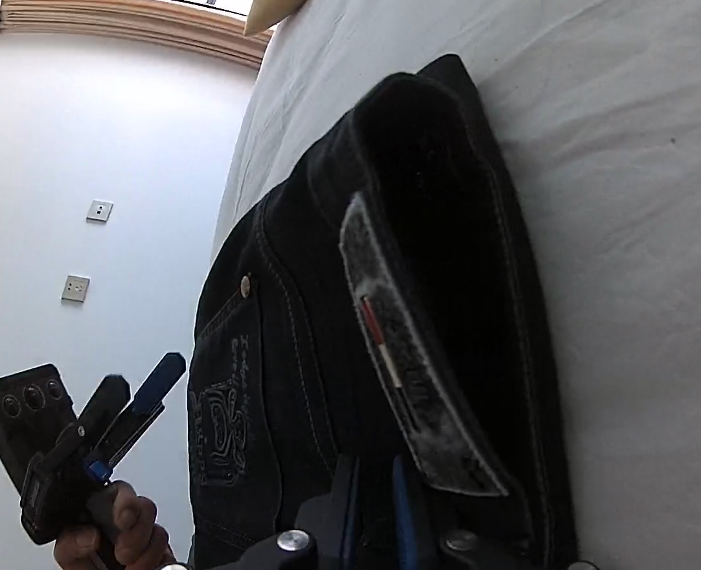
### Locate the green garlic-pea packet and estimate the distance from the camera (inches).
Not visible

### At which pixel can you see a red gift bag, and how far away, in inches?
Not in view

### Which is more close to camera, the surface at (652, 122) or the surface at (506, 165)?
surface at (652, 122)

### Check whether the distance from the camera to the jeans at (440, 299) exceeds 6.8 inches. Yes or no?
No

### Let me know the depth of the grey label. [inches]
3.6

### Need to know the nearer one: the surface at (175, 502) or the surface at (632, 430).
surface at (632, 430)

